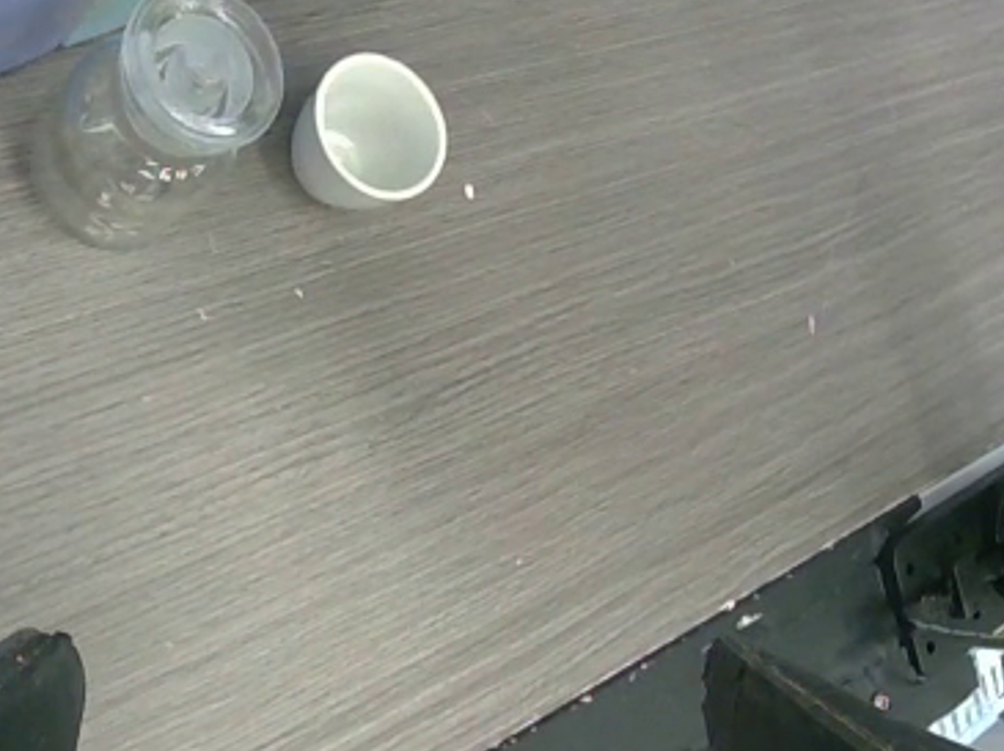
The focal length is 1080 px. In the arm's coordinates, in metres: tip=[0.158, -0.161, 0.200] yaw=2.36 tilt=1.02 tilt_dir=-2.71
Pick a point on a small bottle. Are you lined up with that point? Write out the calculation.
Small bottle: at (158, 111)
Spot straight below the gripper: (66, 606)
Offset right in the picture ≈ -0.003 m
Offset up in the picture ≈ 0.112 m
Picture right, in the arm's axes = (cos(yaw), sin(yaw)) = (cos(2.36), sin(2.36)) = (-0.710, 0.704)
Picture up, in the arm's axes = (-sin(yaw), cos(yaw)) = (-0.704, -0.710)
Move = offset right * picture right + offset up * picture up = -0.003 * (-0.710, 0.704) + 0.112 * (-0.704, -0.710) = (-0.077, -0.082) m
Target = tip + move = (0.158, -0.161) + (-0.077, -0.082) = (0.081, -0.243) m
Distance to move = sqrt((-0.077)^2 + (-0.082)^2) = 0.112 m
Lined up (within 0.02 m)? 0.112 >= 0.02, so no
